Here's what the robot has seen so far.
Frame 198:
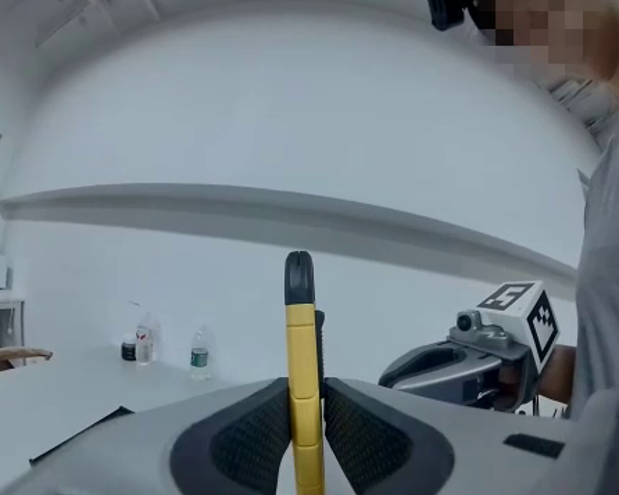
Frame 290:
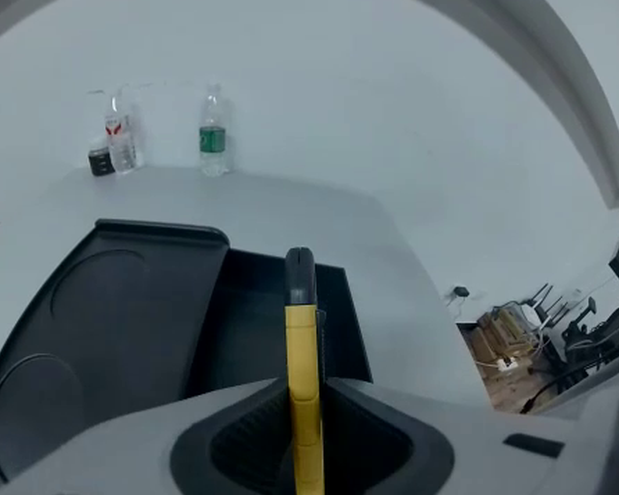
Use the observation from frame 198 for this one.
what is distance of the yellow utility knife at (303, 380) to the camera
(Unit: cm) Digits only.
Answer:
8.5
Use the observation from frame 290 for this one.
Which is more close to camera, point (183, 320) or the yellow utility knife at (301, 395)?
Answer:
yellow utility knife at (301, 395)
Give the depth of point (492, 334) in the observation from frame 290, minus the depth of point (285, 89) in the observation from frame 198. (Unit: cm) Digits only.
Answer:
37.9
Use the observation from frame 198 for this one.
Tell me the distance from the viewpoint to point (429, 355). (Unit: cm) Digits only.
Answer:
17.9
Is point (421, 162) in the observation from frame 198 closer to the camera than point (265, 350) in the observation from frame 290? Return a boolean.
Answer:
False
